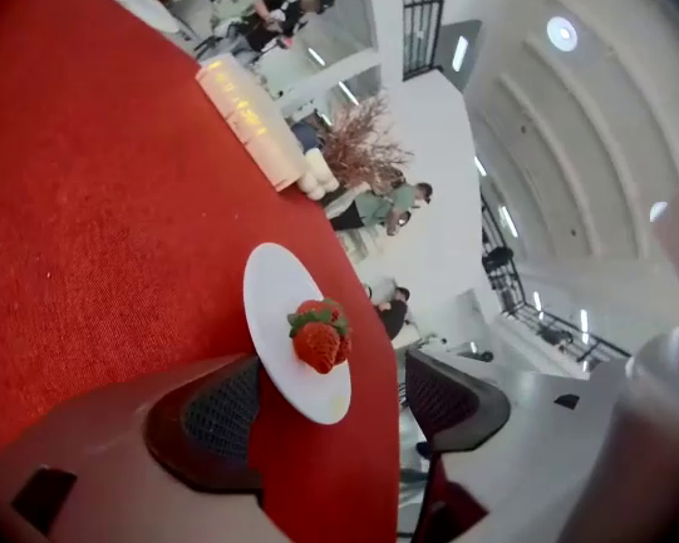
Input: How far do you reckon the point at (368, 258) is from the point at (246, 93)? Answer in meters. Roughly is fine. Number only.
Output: 2.9
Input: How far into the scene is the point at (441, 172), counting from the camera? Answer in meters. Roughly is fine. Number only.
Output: 2.7
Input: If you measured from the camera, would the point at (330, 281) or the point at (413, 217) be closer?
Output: point at (330, 281)
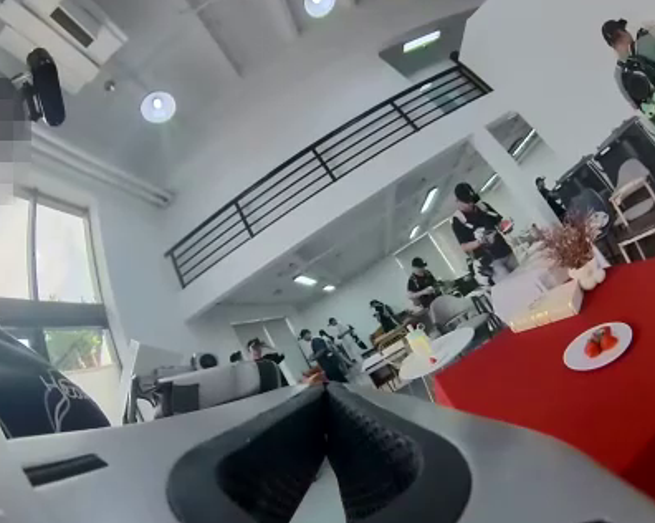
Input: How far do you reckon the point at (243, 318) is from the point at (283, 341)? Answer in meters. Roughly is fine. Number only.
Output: 1.5
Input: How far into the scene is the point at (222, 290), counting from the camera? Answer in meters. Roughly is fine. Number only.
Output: 3.5
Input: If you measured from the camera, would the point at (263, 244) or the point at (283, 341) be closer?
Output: point at (263, 244)
